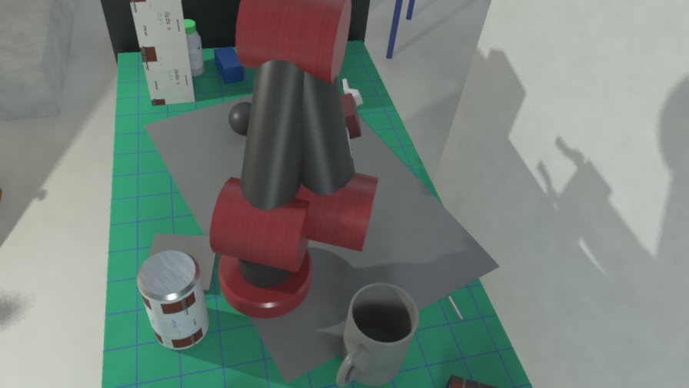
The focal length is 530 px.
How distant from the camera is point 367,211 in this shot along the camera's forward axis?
1.966ft

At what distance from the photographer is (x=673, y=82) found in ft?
2.464

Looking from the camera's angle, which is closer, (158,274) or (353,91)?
(158,274)

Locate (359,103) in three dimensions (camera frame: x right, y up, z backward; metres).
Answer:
(0.022, 0.135, -0.784)

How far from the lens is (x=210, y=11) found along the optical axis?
104.2cm

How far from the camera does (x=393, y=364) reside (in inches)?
23.65

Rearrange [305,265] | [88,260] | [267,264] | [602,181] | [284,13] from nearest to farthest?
1. [284,13]
2. [267,264]
3. [305,265]
4. [602,181]
5. [88,260]

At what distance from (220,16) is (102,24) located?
1565 mm

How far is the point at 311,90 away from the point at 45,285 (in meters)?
1.235

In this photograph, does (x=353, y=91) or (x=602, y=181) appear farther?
(x=602, y=181)

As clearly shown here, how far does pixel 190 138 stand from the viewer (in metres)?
0.895

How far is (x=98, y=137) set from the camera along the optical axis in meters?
1.849

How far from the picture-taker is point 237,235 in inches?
23.24

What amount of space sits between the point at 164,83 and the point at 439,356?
0.638m

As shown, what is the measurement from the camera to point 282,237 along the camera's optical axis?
585 millimetres

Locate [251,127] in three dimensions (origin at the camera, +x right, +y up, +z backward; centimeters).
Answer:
(-10.3, 7.3, -58.1)

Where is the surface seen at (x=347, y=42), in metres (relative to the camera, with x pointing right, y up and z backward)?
(0.008, 0.329, -1.148)

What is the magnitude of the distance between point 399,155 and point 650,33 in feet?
1.375

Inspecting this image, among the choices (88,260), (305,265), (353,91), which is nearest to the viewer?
(305,265)

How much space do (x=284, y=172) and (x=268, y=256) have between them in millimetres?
99

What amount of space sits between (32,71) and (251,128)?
153.9 centimetres

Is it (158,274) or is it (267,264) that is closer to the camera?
(158,274)

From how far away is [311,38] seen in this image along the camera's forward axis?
20.62 inches
